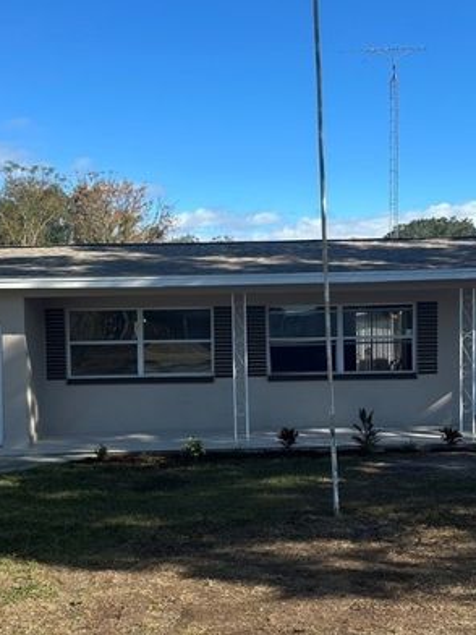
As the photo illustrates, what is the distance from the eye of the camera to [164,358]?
47.6 ft

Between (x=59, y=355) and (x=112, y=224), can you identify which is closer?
(x=59, y=355)

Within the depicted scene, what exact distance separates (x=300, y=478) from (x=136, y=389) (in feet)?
16.8

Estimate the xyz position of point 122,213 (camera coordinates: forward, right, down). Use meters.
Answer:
(47.06, -6.46, -5.81)

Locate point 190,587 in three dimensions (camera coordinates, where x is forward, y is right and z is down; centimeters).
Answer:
(592, -34, 193)

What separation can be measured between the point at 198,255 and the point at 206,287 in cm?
263

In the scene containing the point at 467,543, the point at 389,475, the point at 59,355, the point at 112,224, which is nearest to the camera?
the point at 467,543

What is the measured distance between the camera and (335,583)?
19.4 feet

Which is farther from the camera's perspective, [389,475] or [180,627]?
[389,475]

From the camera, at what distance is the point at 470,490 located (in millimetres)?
9075

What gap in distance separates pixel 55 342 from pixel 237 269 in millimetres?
3507

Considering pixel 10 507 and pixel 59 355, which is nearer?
pixel 10 507

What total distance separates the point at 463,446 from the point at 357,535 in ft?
18.2

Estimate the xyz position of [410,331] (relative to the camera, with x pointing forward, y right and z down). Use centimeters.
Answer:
(1465, 299, 24)

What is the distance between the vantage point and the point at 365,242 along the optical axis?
1659cm

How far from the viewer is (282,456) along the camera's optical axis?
11960 millimetres

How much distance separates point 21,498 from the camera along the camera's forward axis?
9229 millimetres

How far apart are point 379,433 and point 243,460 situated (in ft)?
9.56

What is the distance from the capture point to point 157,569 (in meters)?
6.35

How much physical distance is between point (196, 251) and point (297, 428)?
391 cm

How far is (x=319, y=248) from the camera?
15.5 metres

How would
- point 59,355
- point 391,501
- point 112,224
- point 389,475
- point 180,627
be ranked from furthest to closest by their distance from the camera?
point 112,224 → point 59,355 → point 389,475 → point 391,501 → point 180,627

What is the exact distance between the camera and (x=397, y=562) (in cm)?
638
